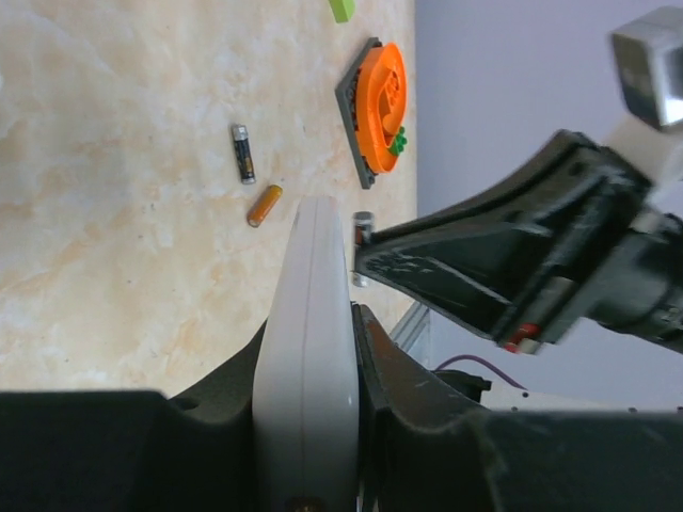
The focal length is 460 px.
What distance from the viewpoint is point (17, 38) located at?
0.622 feet

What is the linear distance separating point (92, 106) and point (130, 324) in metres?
0.118

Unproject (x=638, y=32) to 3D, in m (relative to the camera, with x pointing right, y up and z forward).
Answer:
(0.124, 0.094, 0.196)

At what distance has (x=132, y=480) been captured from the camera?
0.030 meters

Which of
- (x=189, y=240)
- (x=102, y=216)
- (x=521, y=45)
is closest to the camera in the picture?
(x=102, y=216)

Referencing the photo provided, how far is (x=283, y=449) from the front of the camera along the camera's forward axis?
6.5 cm

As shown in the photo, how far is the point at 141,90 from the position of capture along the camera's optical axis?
0.251m

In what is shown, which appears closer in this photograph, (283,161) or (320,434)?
(320,434)

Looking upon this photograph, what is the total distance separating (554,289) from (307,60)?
1.008 ft

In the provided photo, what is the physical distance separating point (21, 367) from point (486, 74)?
0.742 m

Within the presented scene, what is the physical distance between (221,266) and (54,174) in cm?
13.5

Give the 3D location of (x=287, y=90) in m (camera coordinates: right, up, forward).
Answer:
(-0.046, 0.140, 0.388)

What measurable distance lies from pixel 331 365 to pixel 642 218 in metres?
0.174

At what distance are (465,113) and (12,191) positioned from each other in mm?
707

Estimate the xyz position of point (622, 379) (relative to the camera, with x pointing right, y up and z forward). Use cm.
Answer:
(46.9, -20.6, 78.3)

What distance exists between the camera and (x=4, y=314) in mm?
192

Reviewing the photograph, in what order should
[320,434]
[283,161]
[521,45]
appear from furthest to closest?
[521,45] → [283,161] → [320,434]

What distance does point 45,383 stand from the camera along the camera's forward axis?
0.693 ft

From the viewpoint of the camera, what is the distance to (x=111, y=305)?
243 millimetres

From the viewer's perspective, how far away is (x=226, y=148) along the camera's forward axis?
322mm

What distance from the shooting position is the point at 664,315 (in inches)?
8.89

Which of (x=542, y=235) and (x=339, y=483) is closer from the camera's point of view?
(x=339, y=483)

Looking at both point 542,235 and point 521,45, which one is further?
point 521,45
